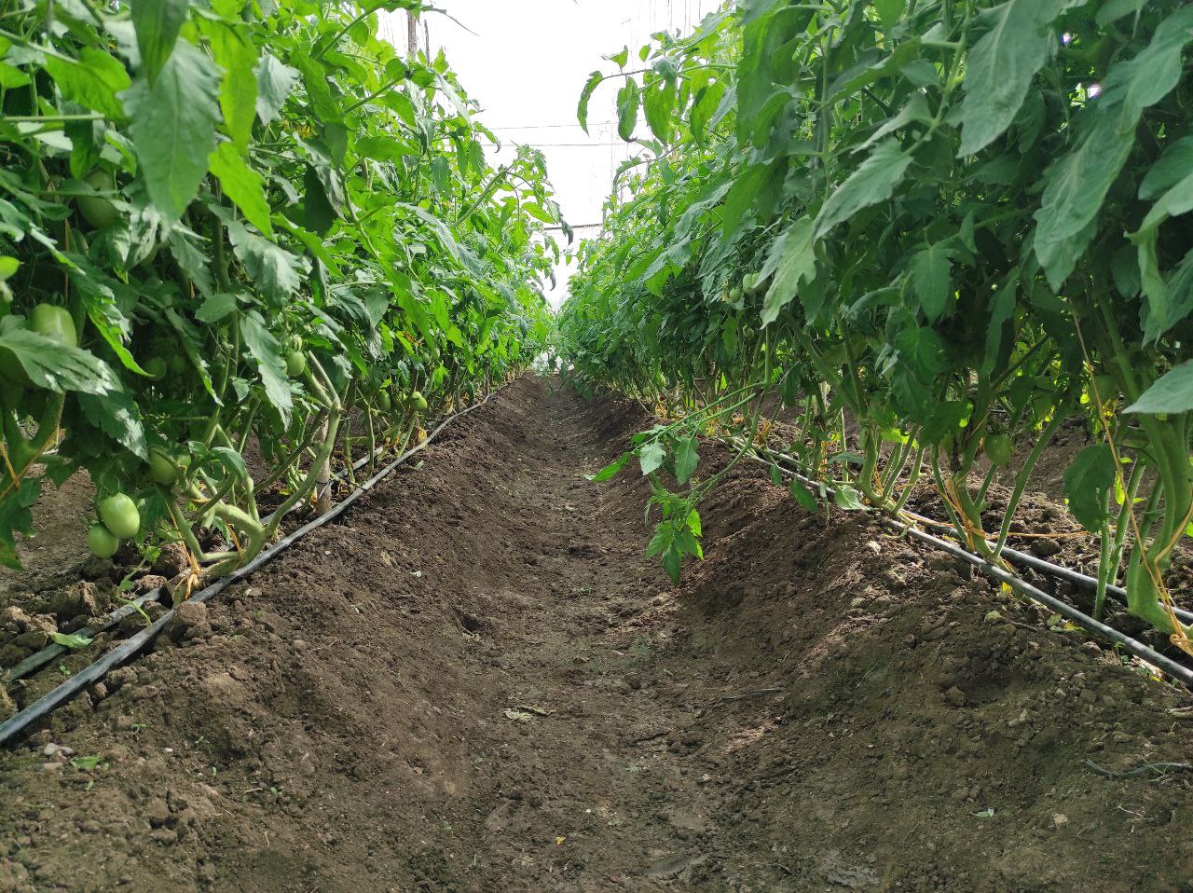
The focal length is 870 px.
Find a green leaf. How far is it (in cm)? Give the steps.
Position in the image: (175, 127)
Opposite edges: (166, 217), (185, 43)
Size in the image = sqrt((185 - 166)^2 + (217 - 43)^2) = 175 px
Physical size ≈ 10.0 cm
Distance from the camera = focal length * physical size / size in the image = 870 * 10.0 / 175 = 49.7 cm
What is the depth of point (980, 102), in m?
0.64
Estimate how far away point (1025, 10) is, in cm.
63.5
